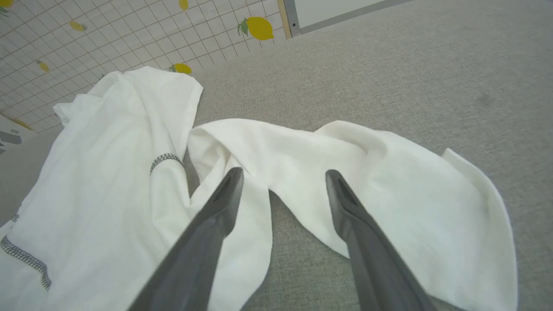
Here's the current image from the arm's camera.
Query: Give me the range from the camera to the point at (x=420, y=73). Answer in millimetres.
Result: 204 millimetres
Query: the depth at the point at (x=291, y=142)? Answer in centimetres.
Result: 17.0 centimetres
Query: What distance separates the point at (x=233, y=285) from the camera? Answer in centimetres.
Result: 13.0 centimetres
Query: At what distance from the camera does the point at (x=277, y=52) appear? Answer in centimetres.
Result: 30.2 centimetres
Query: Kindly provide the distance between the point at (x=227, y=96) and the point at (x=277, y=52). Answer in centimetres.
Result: 10.4 centimetres
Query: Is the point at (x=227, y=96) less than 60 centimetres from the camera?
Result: Yep
